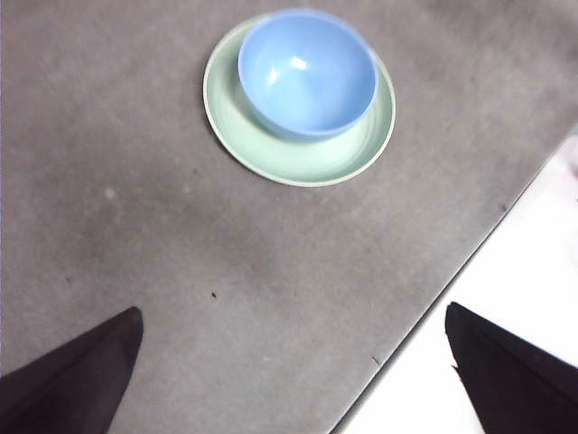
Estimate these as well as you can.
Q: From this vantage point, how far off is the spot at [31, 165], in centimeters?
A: Around 38.2 cm
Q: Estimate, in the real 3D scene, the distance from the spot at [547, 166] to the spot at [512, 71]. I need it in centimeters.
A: Around 13.2 cm
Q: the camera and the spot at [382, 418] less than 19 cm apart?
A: No
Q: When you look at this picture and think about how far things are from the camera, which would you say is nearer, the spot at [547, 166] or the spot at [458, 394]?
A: The spot at [458, 394]
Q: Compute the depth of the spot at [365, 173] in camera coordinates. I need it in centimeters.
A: Around 43.8 cm
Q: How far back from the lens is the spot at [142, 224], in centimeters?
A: Around 38.0 cm
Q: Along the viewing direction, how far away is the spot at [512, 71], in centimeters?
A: Around 51.7 cm
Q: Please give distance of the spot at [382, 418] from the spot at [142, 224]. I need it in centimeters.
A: Around 27.7 cm
